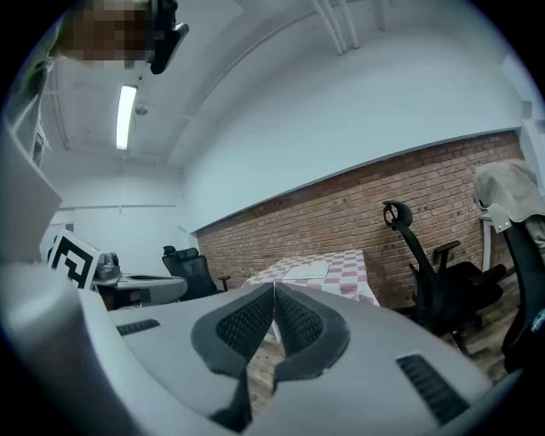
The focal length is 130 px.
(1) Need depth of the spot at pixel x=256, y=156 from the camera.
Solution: Maybe 1.42 m.
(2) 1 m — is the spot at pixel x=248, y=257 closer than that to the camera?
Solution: no
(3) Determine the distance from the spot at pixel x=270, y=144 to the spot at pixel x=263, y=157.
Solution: I get 0.16 m.
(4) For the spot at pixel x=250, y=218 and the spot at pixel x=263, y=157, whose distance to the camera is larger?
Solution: Farther: the spot at pixel x=250, y=218
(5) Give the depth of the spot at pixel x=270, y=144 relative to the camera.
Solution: Around 1.30 m.
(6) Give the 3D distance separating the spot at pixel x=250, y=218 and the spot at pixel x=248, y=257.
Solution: The distance is about 0.56 m.
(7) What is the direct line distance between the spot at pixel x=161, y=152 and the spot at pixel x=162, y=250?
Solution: 2.19 m or so.
